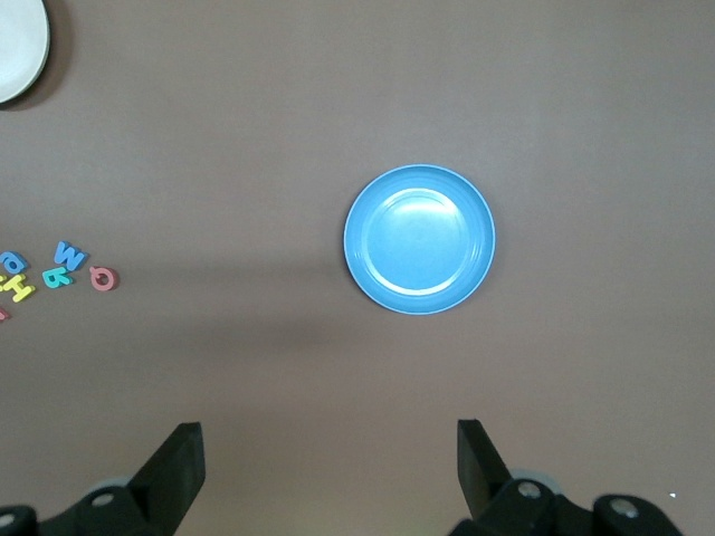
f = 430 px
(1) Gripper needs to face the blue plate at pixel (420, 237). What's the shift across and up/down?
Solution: right: 0.097 m; up: 0.054 m
